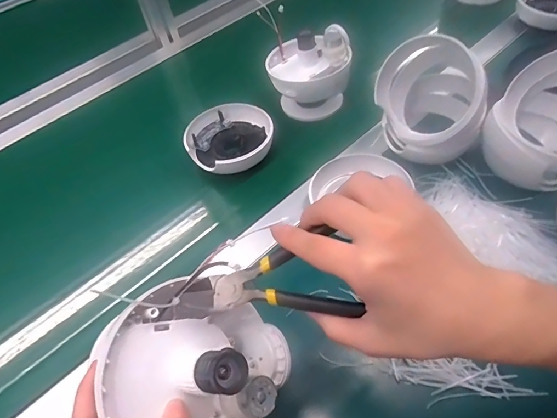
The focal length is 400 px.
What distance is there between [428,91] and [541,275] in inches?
11.20

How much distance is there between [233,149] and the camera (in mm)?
556

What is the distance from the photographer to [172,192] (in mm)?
1034

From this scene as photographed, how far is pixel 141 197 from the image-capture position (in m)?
1.050

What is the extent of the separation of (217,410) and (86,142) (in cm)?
86.4

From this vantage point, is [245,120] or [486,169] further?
[245,120]

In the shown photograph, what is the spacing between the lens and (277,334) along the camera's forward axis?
0.283 m

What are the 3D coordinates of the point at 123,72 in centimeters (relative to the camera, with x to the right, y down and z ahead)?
(-30.7, -27.0, 79.1)

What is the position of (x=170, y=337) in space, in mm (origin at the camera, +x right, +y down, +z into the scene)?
(-70, 83, 259)

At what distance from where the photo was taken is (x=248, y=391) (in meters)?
0.250

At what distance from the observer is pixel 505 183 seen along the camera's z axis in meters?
0.471

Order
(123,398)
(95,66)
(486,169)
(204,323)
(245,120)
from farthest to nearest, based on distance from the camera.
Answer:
1. (95,66)
2. (245,120)
3. (486,169)
4. (204,323)
5. (123,398)

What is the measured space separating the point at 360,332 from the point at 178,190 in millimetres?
862

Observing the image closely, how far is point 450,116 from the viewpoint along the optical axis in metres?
0.551

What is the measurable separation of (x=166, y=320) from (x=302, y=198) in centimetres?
25.4

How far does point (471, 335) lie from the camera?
202 mm

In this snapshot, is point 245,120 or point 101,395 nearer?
point 101,395

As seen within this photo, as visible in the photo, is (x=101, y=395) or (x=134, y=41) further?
(x=134, y=41)

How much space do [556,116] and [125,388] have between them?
53.7 cm

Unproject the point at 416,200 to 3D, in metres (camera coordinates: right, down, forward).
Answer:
(0.079, -0.005, 0.230)

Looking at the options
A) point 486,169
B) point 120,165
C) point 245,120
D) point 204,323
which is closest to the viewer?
point 204,323

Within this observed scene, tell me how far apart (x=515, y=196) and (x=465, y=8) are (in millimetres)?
521

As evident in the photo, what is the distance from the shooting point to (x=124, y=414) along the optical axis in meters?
0.227
